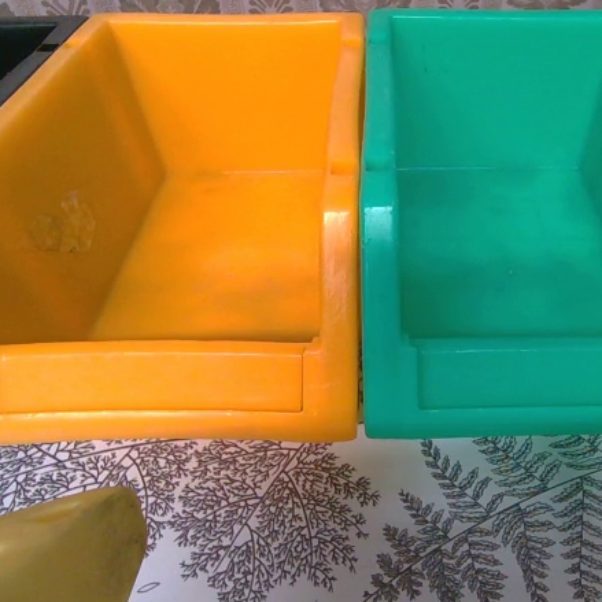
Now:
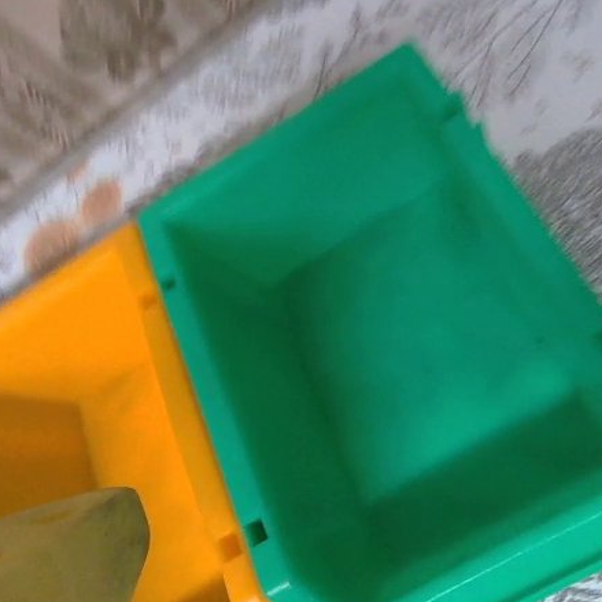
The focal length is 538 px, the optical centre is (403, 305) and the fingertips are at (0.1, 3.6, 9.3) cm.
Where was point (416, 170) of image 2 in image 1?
[569, 140]
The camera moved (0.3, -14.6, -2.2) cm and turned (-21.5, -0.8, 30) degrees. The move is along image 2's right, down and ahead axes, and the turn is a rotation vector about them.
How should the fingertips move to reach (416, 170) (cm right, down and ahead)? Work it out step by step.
Match in image 1: (569, 140)
Lens distortion: small
Corrected for the turn = (569, 140) rotated by (21.5, 0.8, -30) degrees = (427, -203)
Parallax in y = -203 - 170 = -373 px
Pixels from centre = -203 - 305 = -508 px
Depth = (focal length × move down - pixels from centre × move ahead) / parallax = (538 × (-14.6) - (-508) × (-2.2)) / (-373) = (-7854.8 - 1117.6) / (-373) = -8972.4 / (-373) = 24.1 cm
Right of the camera = (x - centre x) × depth / focal length = (416 - 403) × 24.1 / 538 = 0.6 cm
Down from the camera = (y - centre y) × depth / focal length = (170 - 305) × 24.1 / 538 = -6.0 cm
Offset = (right, down, depth) - fingertips = (0.6, -6.0, 24.1) - (0.1, 3.6, 9.3) = (0.5, -9.6, 14.8) cm
Between the fingers? no
